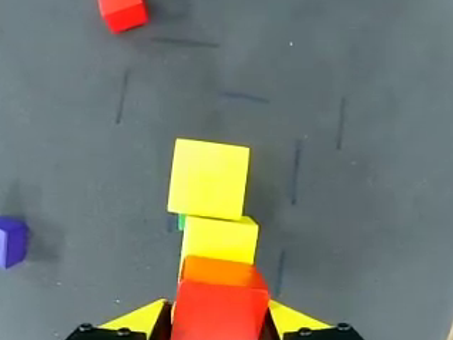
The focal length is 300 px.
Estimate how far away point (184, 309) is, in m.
0.088
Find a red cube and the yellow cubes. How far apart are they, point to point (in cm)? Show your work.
Red cube: pixel (212, 306), depth ≈ 8.8 cm
Yellow cubes: pixel (210, 178), depth ≈ 11.9 cm
Offset in the image plane ≈ 4.1 cm
Depth offset = 11.9 − 8.8 = 3.1 cm
Distance = √(offset in the image plane² + depth offset²) = √(4.1² + 3.1²) = 5.1 cm
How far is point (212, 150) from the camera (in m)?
0.119
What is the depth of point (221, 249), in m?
0.120
